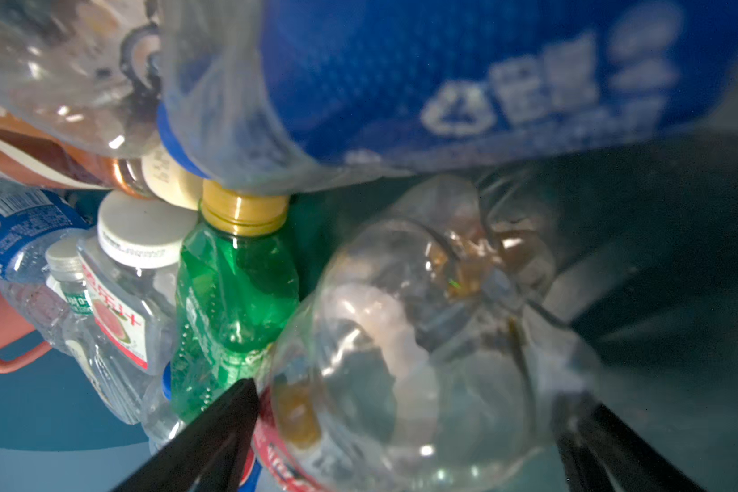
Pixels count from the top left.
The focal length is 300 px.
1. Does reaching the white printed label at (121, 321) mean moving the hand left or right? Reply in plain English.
My answer: left.
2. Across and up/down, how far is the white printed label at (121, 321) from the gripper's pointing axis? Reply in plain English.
You'd move 6.1 inches left and 1.5 inches down.
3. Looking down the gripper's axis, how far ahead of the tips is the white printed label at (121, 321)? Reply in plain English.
Around 2.7 inches forward.
